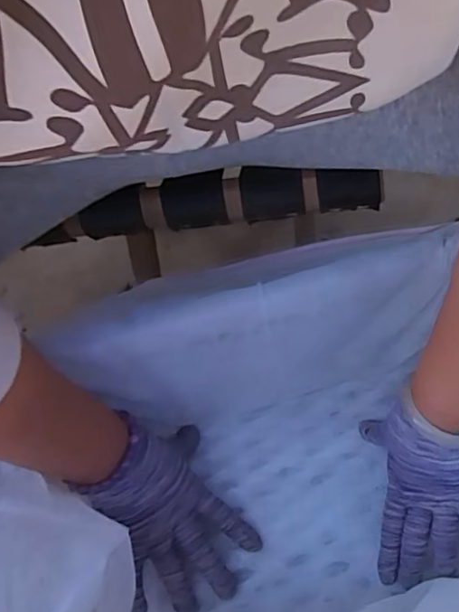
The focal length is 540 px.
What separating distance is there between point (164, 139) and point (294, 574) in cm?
39.0

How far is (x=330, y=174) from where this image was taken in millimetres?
403

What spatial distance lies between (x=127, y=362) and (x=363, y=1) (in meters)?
0.312

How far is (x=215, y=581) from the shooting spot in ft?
1.503

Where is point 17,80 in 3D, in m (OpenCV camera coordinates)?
(-0.065, -0.072, 0.198)

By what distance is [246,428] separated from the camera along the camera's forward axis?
21.51 inches

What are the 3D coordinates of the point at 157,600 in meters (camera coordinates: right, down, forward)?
(-0.057, 0.256, 0.465)

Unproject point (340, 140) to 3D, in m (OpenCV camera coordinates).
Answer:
(0.077, -0.107, 0.357)

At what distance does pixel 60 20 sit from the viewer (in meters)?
0.185

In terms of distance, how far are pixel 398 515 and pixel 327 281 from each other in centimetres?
20.2

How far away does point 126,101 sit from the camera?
0.203 metres

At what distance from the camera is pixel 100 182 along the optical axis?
390 mm

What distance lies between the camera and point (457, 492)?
39.0 cm

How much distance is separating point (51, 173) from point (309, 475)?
1.096 ft

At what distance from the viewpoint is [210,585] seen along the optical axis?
45.6cm

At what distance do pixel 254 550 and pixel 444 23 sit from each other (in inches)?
17.16

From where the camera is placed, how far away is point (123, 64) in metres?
0.191
